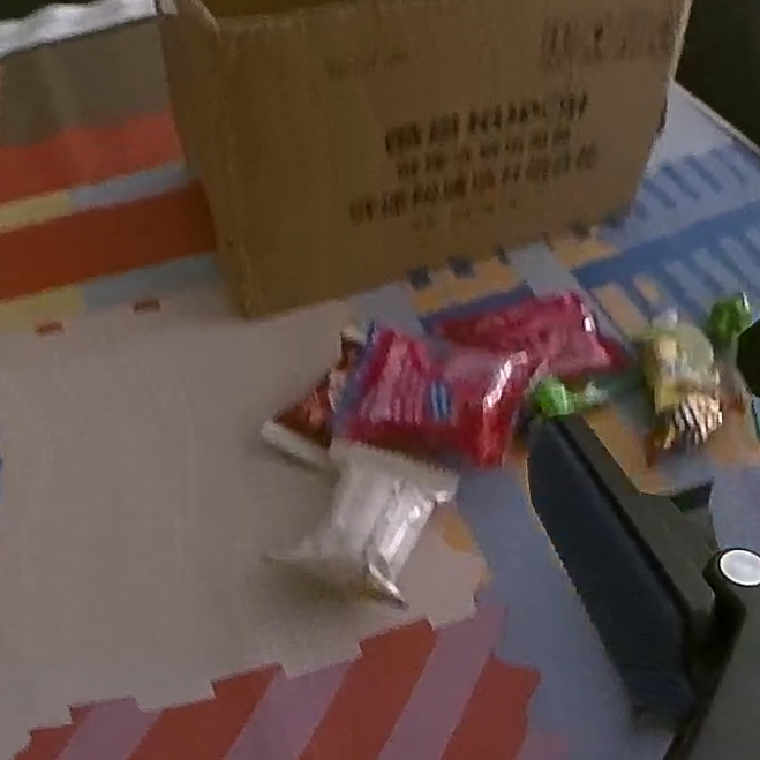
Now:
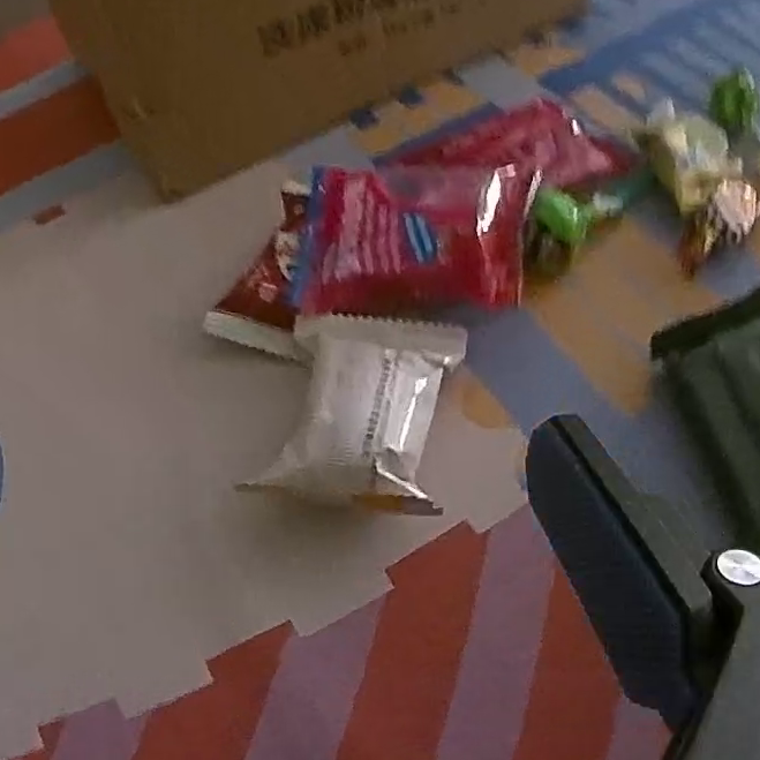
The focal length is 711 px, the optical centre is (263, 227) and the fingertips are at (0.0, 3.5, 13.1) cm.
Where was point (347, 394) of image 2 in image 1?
[359, 508]
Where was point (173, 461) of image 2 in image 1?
[217, 530]
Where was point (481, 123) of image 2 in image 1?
[513, 305]
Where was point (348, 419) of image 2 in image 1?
[356, 527]
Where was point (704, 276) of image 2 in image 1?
[661, 465]
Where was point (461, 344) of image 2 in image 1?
[453, 486]
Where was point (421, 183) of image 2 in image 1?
[452, 354]
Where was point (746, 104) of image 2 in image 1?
[737, 325]
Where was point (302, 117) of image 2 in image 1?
[371, 270]
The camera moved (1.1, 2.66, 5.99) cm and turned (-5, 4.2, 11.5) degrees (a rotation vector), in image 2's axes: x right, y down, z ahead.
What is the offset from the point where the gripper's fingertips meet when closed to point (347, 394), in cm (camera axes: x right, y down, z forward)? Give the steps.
Same point in image 1: (359, 508)
Lens distortion: too large to triangulate
Depth by eye ~ 17.4 cm
Right of the camera = (x - centre x) * depth / focal length = (347 - 263) * 17.4 / 711 = 2.1 cm
Down from the camera = (y - centre y) * depth / focal length = (394 - 227) * 17.4 / 711 = 4.1 cm
From the fingertips = (right, down, depth) - fingertips = (2.1, 4.1, 17.4) - (0.0, 3.5, 13.1) = (2.1, 0.6, 4.3) cm
Would closing now pinch that exact spot? no
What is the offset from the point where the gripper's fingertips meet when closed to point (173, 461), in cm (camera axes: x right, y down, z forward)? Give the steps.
Same point in image 1: (217, 530)
Lens distortion: too large to triangulate
Depth by eye ~ 19.8 cm
Right of the camera ~ -2.6 cm
Down from the camera ~ 6.8 cm
From the fingertips = (right, down, depth) - fingertips = (-2.6, 6.8, 19.8) - (0.0, 3.5, 13.1) = (-2.6, 3.3, 6.7) cm
Would closing now pinch that exact spot? no
